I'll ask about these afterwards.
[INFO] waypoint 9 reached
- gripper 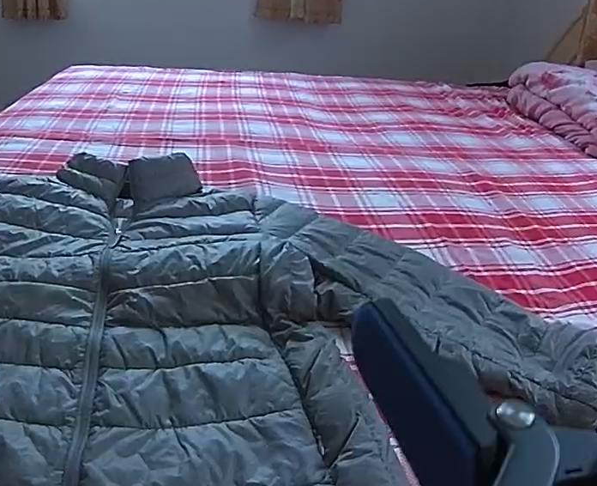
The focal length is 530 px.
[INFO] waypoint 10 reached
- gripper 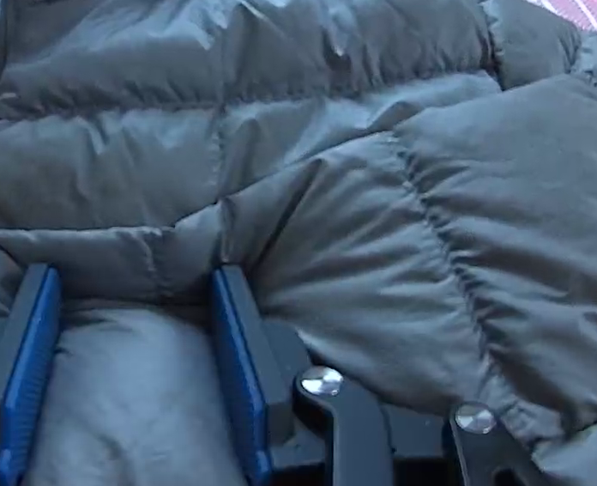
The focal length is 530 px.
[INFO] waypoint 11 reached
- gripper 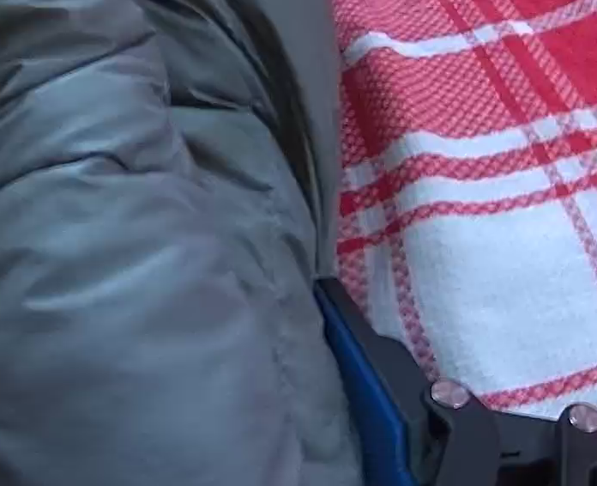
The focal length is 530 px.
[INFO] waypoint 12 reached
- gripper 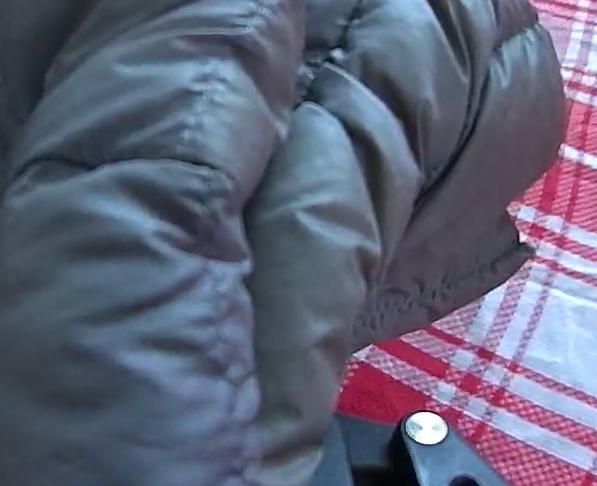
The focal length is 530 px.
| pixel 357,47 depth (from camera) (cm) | 9.7 |
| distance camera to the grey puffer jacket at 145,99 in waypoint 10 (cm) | 12.3 |
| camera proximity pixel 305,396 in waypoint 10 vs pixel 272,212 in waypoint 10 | pixel 305,396 in waypoint 10 |
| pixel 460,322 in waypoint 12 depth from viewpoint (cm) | 18.4 |
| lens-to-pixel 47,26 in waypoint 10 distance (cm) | 13.3 |
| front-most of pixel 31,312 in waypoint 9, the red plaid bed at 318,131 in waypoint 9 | pixel 31,312 in waypoint 9 |
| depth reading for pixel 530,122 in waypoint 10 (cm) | 11.7 |
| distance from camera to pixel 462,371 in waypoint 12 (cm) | 17.5 |
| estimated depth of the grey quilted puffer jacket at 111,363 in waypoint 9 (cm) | 43.2 |
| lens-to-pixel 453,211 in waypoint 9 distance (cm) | 78.8 |
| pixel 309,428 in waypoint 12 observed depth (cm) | 7.3 |
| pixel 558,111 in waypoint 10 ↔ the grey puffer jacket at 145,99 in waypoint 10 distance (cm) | 10.5 |
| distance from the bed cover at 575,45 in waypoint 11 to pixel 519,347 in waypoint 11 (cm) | 10.3 |
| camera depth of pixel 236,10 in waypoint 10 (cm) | 13.8 |
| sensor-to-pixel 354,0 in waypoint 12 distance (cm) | 10.4 |
